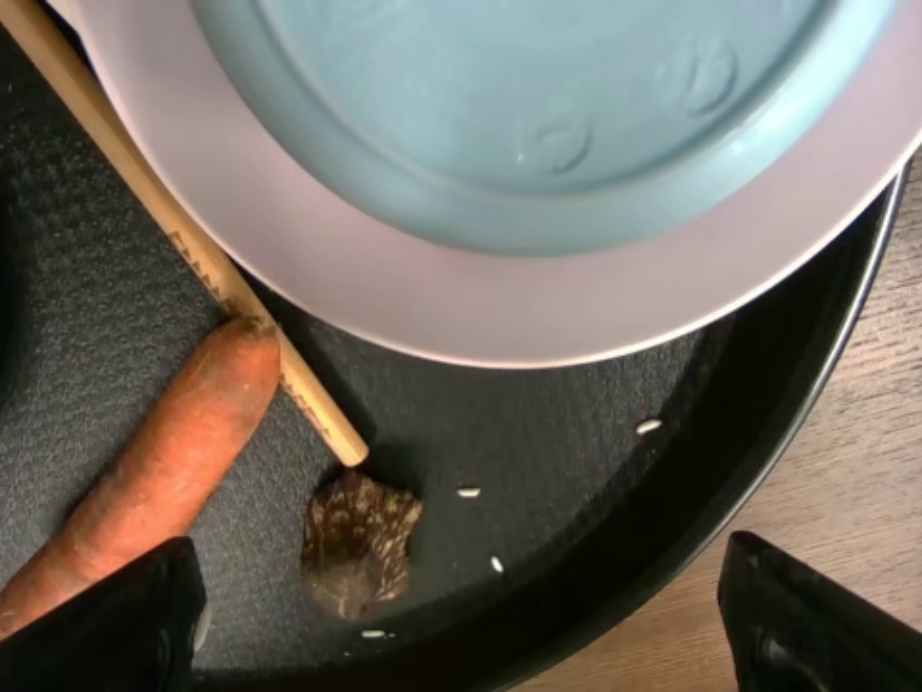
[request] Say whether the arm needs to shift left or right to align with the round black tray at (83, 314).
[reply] left
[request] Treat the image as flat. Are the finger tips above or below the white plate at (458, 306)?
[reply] below
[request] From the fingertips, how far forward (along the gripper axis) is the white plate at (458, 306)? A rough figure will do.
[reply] approx. 1 inch
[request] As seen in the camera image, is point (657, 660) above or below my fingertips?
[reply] below
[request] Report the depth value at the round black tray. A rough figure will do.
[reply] approx. 6 inches
